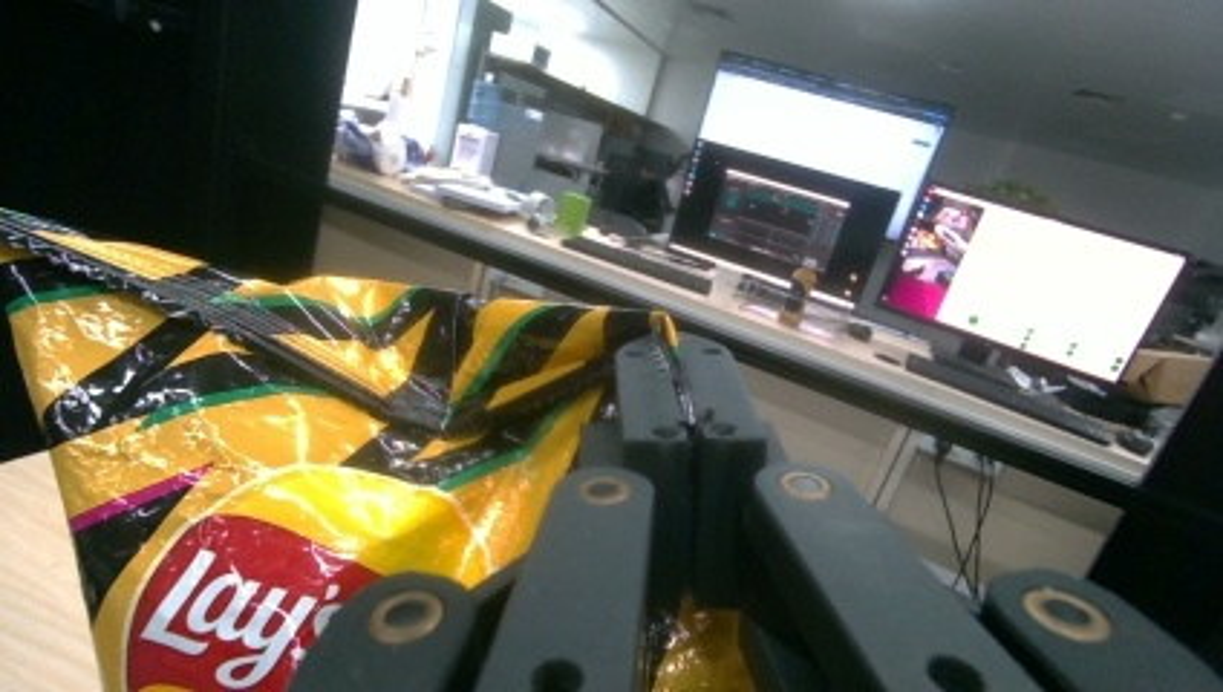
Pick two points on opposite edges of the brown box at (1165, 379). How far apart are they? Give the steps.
Actual size ≈ 11.9 cm
Edges: (1162, 401), (1169, 352)
Apparent size = √((1169 − 1162)² + (401 − 352)²) = 49 px
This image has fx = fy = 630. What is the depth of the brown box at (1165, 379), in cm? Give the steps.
Distance = focal length × actual size ÷ apparent size = 630 × 11.9 ÷ 49 = 153.0 cm
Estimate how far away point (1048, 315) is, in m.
1.578
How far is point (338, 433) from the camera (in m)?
0.146
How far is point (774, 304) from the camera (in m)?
1.611
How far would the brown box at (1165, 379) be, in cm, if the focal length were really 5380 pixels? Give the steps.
Distance = focal length × actual size ÷ apparent size = 5380 × 11.9 ÷ 49 = 1306.6 cm
